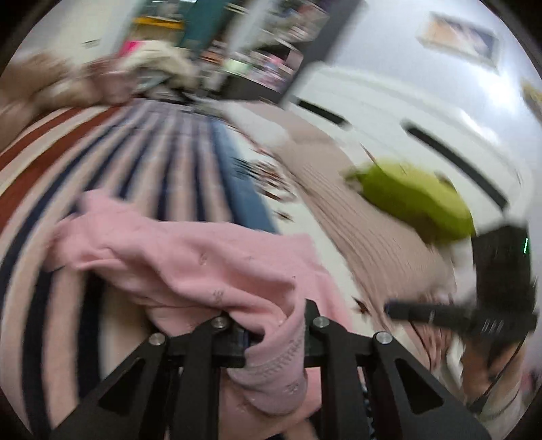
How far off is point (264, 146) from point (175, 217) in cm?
56.7

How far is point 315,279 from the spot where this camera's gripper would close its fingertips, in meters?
0.17

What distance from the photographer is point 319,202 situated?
1.641 feet

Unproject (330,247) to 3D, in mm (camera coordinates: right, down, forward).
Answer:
(124, 38, 415)

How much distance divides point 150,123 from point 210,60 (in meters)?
2.32

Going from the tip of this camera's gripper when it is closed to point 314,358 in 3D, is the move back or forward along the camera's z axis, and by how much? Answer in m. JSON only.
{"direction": "back", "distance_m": 0.061}

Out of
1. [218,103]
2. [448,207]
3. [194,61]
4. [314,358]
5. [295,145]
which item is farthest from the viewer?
[194,61]

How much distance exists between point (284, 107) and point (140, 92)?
112.6 cm

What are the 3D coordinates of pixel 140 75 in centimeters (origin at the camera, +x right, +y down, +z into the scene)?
(-96.2, -114.3, 99.2)

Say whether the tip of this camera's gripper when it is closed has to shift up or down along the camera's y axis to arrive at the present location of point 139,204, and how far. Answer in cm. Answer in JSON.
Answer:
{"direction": "up", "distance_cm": 7.3}

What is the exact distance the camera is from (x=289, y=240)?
0.35 m

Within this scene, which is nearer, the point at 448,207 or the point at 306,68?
the point at 448,207

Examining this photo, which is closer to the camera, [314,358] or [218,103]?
[314,358]

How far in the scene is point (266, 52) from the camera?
1678 mm

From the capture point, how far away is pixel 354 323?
277 millimetres

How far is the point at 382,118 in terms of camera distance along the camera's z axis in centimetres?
75.0

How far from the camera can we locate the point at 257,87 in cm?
117.6

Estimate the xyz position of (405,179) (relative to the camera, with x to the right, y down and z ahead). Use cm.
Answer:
(33.6, -12.3, 42.7)

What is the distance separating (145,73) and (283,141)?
1.30m

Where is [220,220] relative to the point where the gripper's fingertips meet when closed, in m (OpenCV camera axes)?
(-0.084, -0.049, 0.211)

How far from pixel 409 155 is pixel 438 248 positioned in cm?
44.2

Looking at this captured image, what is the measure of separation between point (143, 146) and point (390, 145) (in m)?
0.89

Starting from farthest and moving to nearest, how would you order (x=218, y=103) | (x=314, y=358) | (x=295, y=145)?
(x=218, y=103), (x=295, y=145), (x=314, y=358)

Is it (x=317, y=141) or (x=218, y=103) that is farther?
(x=218, y=103)

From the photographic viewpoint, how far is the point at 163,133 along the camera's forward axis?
54.0 cm

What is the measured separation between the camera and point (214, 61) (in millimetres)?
1991

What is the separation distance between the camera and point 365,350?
0.214 ft
